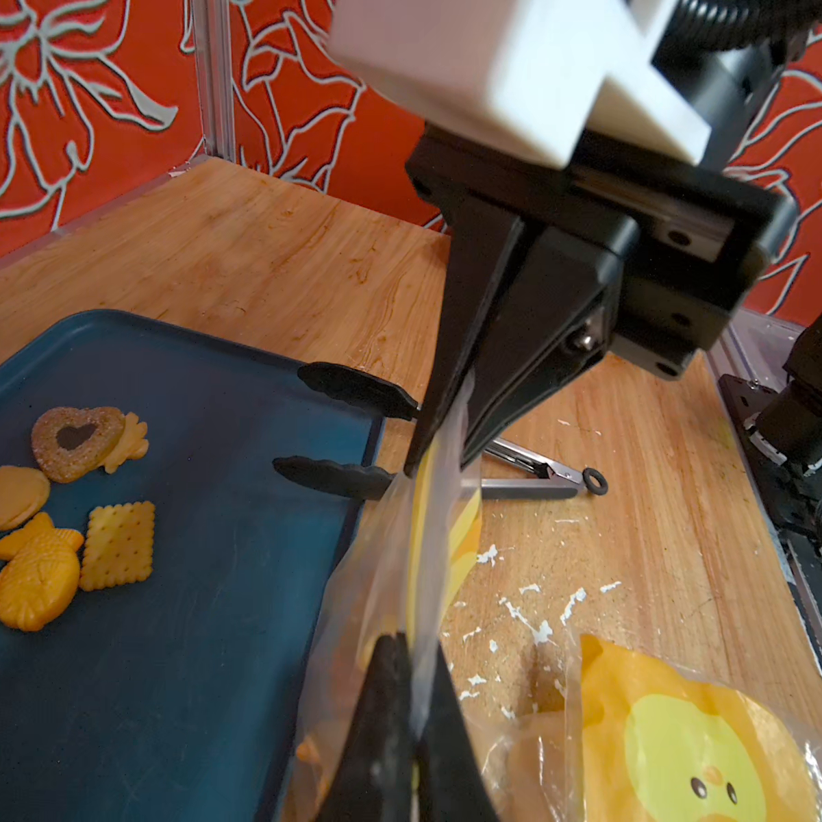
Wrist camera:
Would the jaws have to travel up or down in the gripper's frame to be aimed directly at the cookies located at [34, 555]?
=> down
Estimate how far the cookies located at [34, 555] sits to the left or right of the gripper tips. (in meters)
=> left 0.197 m
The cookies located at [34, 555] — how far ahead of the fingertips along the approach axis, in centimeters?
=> 11.6 cm
